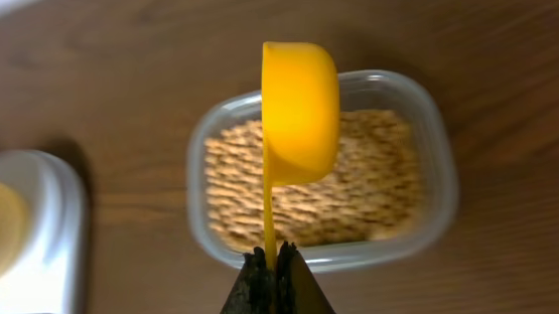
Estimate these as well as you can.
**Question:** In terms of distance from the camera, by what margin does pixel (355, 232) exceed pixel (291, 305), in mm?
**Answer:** approx. 147 mm

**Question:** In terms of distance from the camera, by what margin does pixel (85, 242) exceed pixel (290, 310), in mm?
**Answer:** approx. 242 mm

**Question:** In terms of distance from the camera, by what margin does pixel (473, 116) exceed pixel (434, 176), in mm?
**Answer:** approx. 73 mm

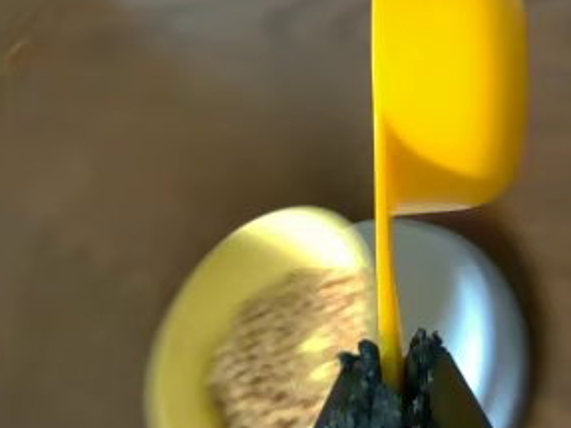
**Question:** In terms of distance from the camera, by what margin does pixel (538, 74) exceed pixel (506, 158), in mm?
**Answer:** approx. 247 mm

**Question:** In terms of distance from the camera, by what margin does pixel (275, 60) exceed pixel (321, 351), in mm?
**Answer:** approx. 239 mm

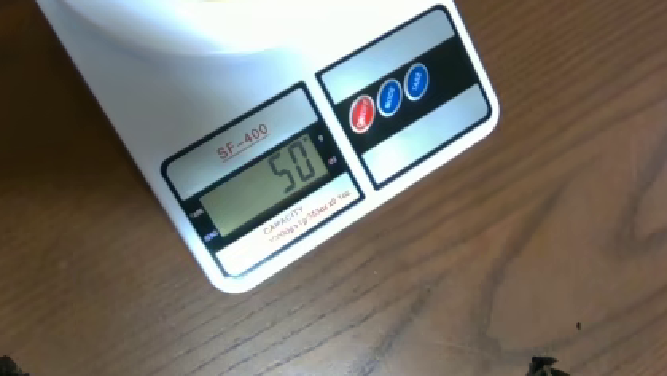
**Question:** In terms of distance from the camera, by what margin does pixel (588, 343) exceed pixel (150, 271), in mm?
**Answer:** approx. 59 mm

